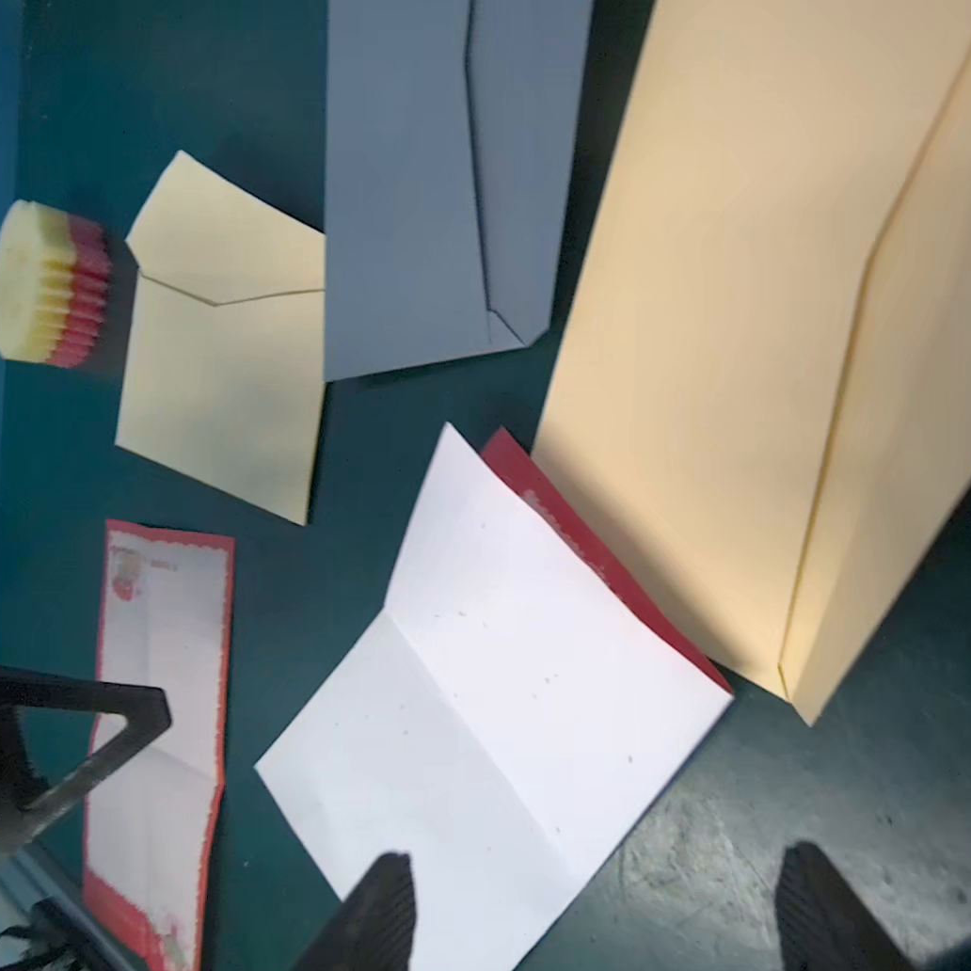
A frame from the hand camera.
To aim at the envelope near column 884, row 201, where should the TCP go, across and up or down?
A) right: 7.9 centimetres and down: 8.6 centimetres B) left: 7.9 centimetres and up: 8.6 centimetres C) right: 7.9 centimetres and up: 8.6 centimetres D) left: 7.9 centimetres and down: 8.6 centimetres
C) right: 7.9 centimetres and up: 8.6 centimetres
if the hand moves 30 centimetres straight ahead, does it still fall short of the envelope near column 884, row 201
A) Yes B) No
B) No
Straight-line distance, gripper fingertips to the paper near column 489, row 742?
A) 14.6 centimetres B) 24.8 centimetres
A) 14.6 centimetres
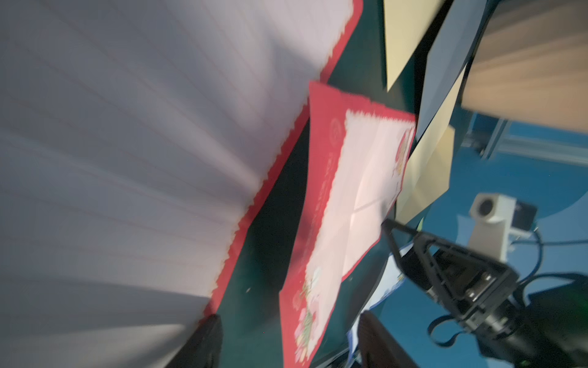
To aim at the paper near column 409, row 17, where should the TCP go, across and up or down?
A) right: 8.2 centimetres and up: 12.8 centimetres B) left: 8.2 centimetres and up: 12.8 centimetres C) left: 8.2 centimetres and down: 12.8 centimetres D) right: 8.2 centimetres and down: 12.8 centimetres
A) right: 8.2 centimetres and up: 12.8 centimetres
if the hand moves 30 centimetres straight ahead, does it still fall short of the paper near column 409, row 17
A) No B) Yes
A) No
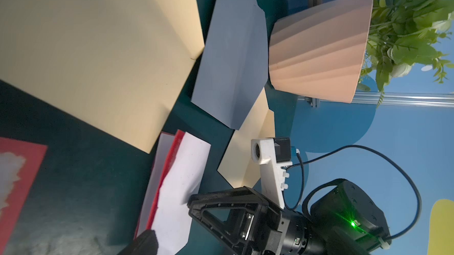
To aim at the paper near column 232, row 72, where should the TCP go, across and up or down?
A) left: 1.4 centimetres and up: 4.6 centimetres B) left: 1.4 centimetres and down: 4.6 centimetres
A) left: 1.4 centimetres and up: 4.6 centimetres
if the hand moves 8.3 centimetres straight ahead, does it still fall short of the paper near column 232, row 72
A) No B) Yes
B) Yes
